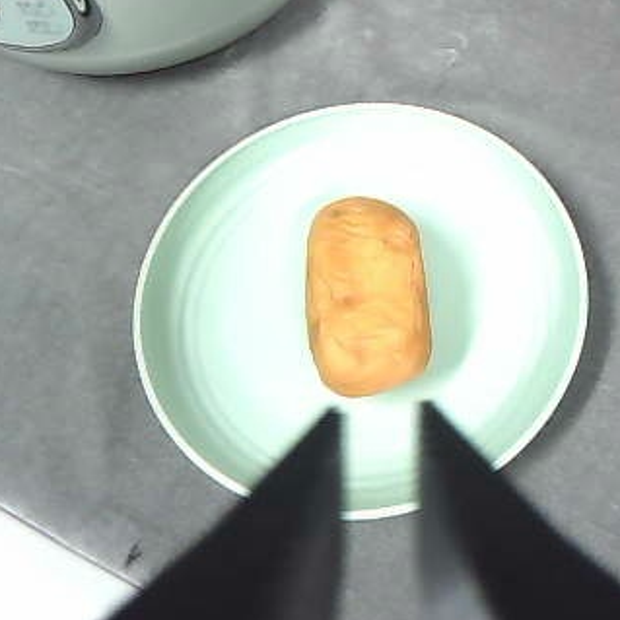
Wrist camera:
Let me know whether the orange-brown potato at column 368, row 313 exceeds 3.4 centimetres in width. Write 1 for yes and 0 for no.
1
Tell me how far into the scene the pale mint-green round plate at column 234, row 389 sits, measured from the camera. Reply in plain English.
About 38.8 centimetres.
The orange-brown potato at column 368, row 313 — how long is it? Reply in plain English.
Around 8.4 centimetres long.
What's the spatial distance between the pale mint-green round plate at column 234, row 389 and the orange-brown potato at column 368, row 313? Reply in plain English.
It's about 8.2 centimetres.
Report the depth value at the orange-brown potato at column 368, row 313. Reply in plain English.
That's 34.5 centimetres.
